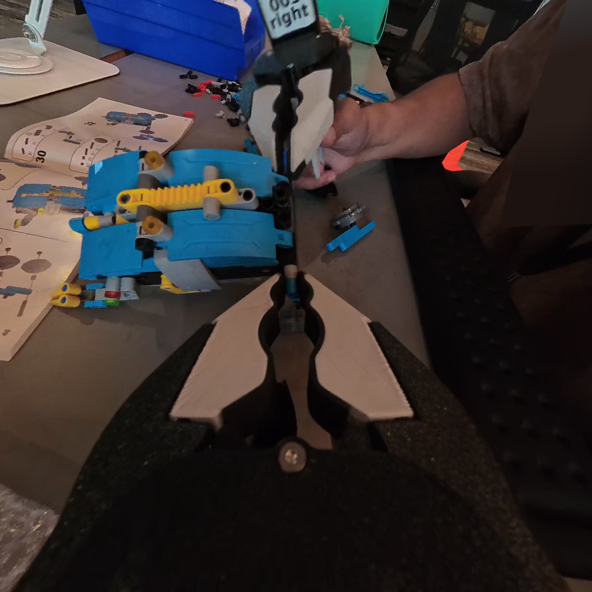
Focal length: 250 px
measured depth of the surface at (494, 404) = 17 cm
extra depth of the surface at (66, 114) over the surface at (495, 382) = 12 cm
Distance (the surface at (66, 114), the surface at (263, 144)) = 33 cm
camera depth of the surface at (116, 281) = 15 cm
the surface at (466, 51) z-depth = 110 cm
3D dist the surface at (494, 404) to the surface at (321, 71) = 27 cm
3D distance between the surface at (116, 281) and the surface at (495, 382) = 27 cm
